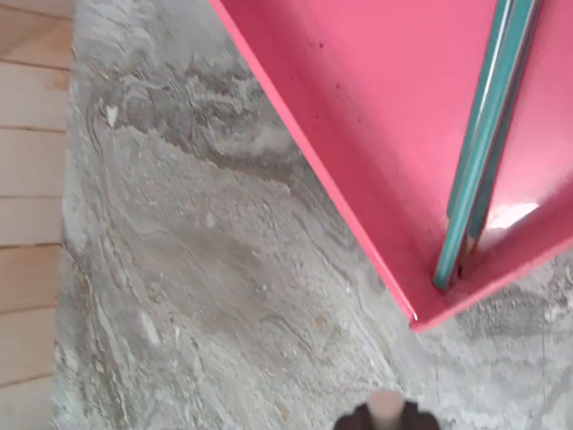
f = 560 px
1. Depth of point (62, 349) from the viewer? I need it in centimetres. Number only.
61.3
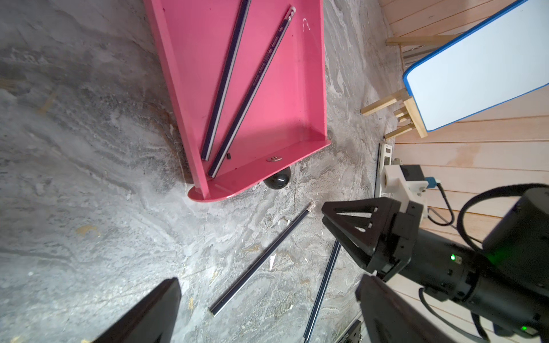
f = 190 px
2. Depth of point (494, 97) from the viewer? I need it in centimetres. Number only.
38.1
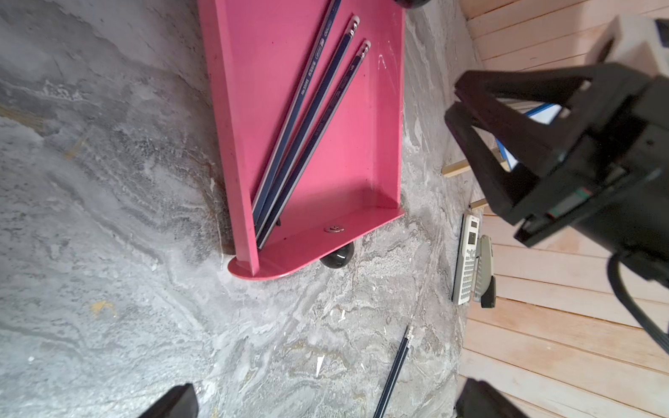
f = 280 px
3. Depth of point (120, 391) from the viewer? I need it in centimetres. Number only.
13.7
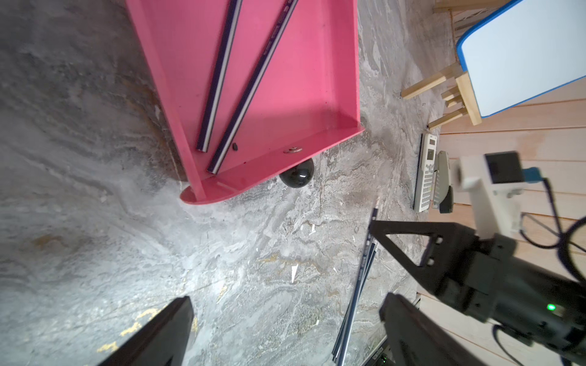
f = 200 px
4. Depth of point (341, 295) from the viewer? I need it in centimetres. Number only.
29.9
